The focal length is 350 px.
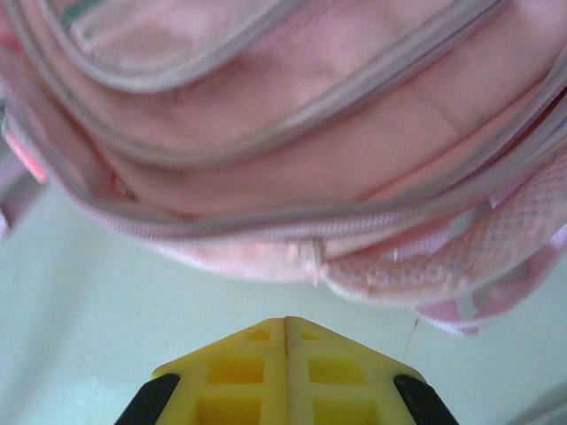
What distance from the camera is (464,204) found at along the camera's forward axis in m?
0.116

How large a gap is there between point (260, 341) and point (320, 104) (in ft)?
0.276

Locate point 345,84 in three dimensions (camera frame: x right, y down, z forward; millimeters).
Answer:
(23, -45, 122)

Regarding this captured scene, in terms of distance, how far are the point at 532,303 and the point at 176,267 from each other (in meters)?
0.182

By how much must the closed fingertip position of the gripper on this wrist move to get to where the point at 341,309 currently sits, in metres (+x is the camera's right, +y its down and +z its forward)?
(0.029, 0.016, 0.083)

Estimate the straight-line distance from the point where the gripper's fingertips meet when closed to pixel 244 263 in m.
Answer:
0.042

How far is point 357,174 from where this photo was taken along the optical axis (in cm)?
12.4

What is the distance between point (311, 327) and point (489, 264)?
61mm

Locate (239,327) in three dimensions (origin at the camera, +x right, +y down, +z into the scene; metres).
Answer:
(-0.023, 0.063, 0.190)

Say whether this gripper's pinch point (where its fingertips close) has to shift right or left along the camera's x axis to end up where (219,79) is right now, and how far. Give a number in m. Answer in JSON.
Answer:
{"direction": "left", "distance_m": 0.026}

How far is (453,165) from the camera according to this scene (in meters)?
0.115

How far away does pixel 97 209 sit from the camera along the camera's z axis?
0.131 m

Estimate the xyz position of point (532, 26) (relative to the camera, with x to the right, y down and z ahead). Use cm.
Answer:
(8.3, -6.2, 11.4)

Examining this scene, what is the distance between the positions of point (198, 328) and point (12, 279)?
0.477 feet

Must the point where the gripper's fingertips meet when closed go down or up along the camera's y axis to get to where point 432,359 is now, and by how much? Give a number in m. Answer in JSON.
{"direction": "down", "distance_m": 0.036}

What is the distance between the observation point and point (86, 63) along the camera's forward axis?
136 millimetres

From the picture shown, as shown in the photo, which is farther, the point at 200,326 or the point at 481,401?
the point at 200,326

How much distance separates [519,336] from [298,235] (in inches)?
4.64

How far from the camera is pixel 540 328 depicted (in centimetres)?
15.4

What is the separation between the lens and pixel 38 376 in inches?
8.66

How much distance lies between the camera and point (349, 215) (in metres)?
0.116

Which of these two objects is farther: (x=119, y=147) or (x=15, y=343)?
(x=15, y=343)

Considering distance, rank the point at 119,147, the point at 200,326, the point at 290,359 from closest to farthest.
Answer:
the point at 290,359 → the point at 119,147 → the point at 200,326

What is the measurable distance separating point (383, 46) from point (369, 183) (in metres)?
0.047

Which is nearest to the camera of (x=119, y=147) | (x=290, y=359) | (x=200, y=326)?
(x=290, y=359)

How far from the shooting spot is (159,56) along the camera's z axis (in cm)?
12.9

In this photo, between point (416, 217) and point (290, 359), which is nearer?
point (290, 359)
